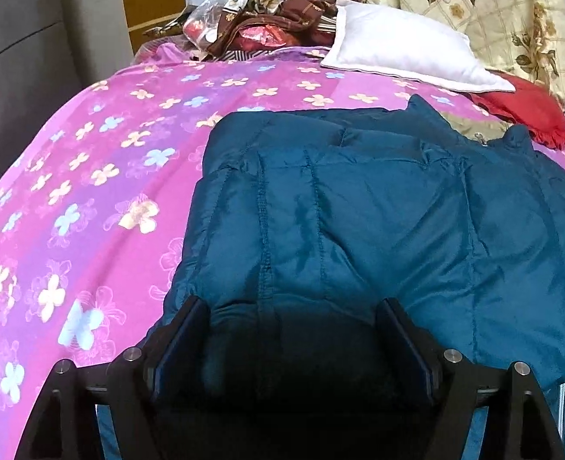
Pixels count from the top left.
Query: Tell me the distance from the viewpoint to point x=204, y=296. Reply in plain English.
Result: The camera is 4.7 inches from point x=204, y=296.
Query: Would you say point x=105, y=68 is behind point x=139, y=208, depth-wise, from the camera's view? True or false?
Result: True.
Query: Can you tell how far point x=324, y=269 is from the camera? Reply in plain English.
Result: About 4.7 inches.
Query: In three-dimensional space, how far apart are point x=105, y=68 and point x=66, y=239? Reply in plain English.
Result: About 55.9 inches, straight-line.
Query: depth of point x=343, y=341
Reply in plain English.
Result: The depth is 4.0 inches.
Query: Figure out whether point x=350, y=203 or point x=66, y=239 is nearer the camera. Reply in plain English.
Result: Closer: point x=350, y=203
